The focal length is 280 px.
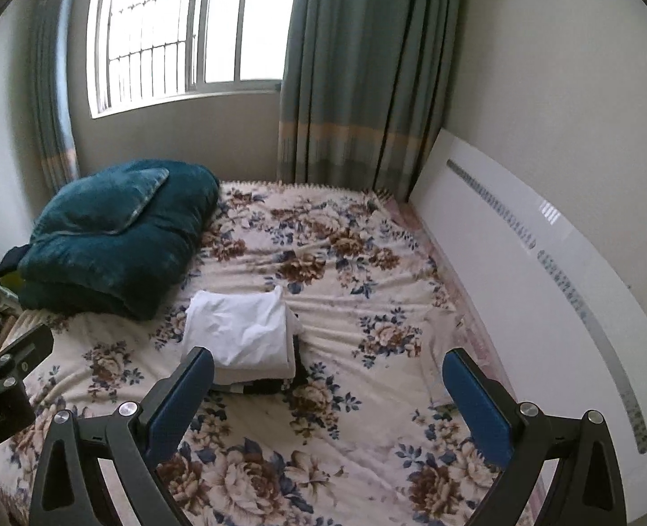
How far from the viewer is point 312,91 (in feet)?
4.493

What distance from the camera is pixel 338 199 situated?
4.550 feet

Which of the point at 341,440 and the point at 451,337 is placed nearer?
the point at 341,440

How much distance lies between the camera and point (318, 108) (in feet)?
4.663

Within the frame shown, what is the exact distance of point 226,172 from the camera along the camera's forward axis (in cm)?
178.7

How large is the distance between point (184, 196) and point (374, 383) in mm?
1012

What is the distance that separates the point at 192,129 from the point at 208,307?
4.920ft

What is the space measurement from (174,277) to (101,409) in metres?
0.500

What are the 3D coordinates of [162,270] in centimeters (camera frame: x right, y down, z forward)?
(-51.0, 2.2, 76.8)

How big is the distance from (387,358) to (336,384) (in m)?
0.167

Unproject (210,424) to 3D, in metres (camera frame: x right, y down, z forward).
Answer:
(-0.263, 0.380, 0.529)

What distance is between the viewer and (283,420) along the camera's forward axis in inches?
22.52

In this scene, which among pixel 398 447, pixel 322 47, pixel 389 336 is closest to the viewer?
pixel 398 447

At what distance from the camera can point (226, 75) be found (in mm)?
1555

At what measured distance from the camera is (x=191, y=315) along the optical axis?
0.607m

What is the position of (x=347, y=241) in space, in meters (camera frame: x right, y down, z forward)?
(0.097, -0.090, 1.126)

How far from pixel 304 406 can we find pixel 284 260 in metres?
0.530

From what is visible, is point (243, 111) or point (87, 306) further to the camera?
point (243, 111)

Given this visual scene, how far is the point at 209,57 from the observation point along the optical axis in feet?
4.725

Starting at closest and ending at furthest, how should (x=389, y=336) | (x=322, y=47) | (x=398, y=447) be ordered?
(x=398, y=447) < (x=389, y=336) < (x=322, y=47)

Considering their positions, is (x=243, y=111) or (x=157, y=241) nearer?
(x=157, y=241)

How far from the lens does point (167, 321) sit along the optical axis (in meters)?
0.715

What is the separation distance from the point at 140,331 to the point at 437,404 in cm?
87.3
